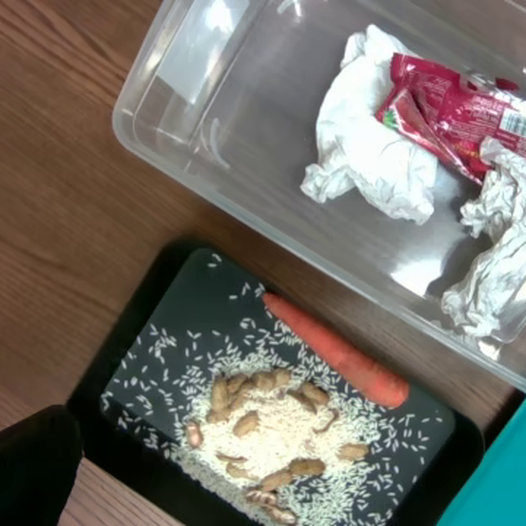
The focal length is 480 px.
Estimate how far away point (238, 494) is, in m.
0.382
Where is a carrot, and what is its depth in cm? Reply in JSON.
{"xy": [385, 387], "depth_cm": 34.4}
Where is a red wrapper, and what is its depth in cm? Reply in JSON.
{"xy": [446, 110], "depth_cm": 30.9}
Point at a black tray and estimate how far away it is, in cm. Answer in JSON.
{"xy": [196, 297], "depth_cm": 37.3}
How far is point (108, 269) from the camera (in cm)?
37.9
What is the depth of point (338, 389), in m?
0.369
